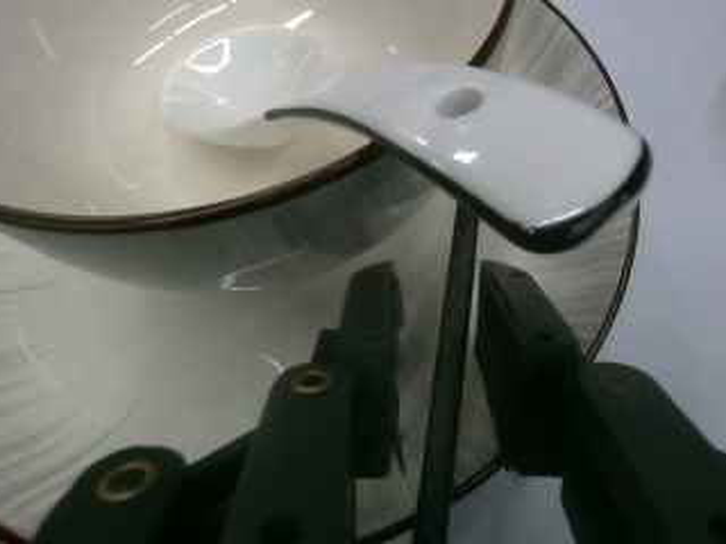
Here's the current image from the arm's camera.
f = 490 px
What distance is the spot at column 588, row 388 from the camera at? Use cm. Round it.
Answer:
approximately 6 cm
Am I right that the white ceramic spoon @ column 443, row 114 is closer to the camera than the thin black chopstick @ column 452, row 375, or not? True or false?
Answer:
true
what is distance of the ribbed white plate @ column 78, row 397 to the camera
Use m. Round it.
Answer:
approximately 0.12 m
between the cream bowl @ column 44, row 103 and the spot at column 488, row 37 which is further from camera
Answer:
the cream bowl @ column 44, row 103
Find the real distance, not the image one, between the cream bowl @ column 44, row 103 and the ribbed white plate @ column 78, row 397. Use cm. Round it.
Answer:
approximately 7 cm
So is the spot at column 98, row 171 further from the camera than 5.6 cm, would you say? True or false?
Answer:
true
